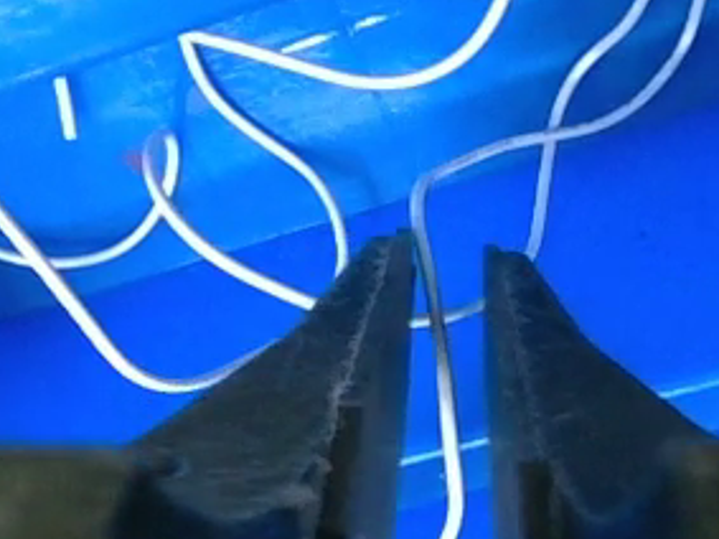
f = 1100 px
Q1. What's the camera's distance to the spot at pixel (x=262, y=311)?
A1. 19.6 cm from the camera.

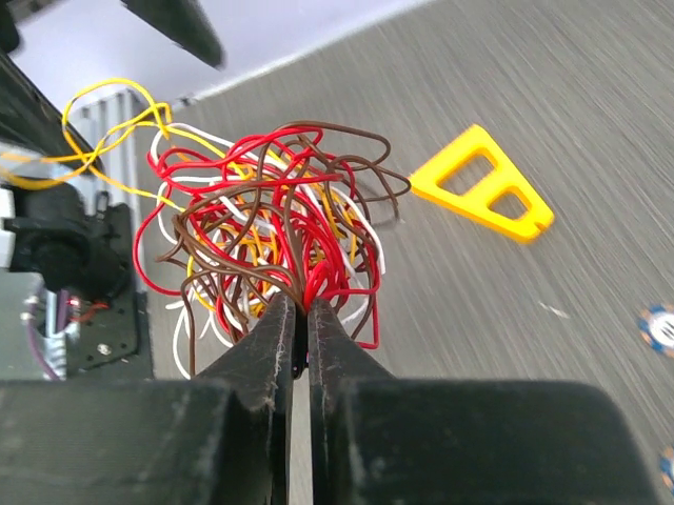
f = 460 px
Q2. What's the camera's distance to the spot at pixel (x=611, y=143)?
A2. 45.3 cm from the camera.

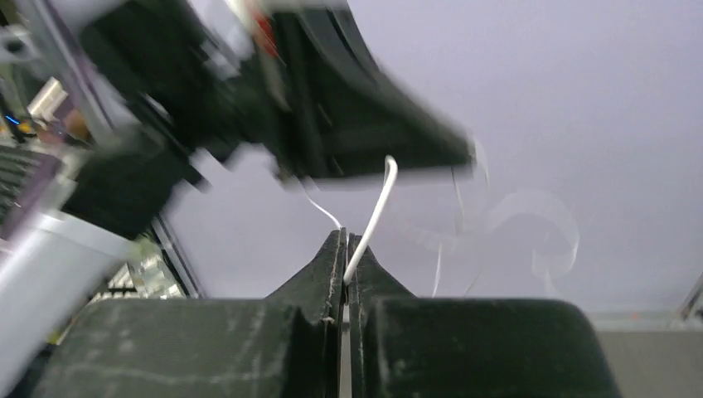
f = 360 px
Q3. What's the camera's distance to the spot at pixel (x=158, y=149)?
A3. 22.4 cm from the camera.

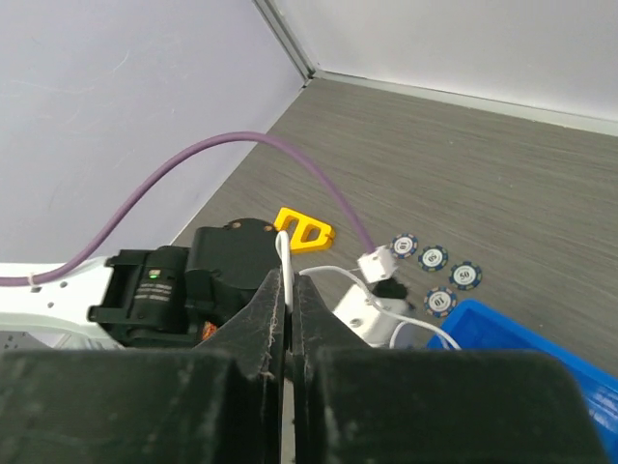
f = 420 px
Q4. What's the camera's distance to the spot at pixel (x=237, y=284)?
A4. 26.0 cm from the camera.

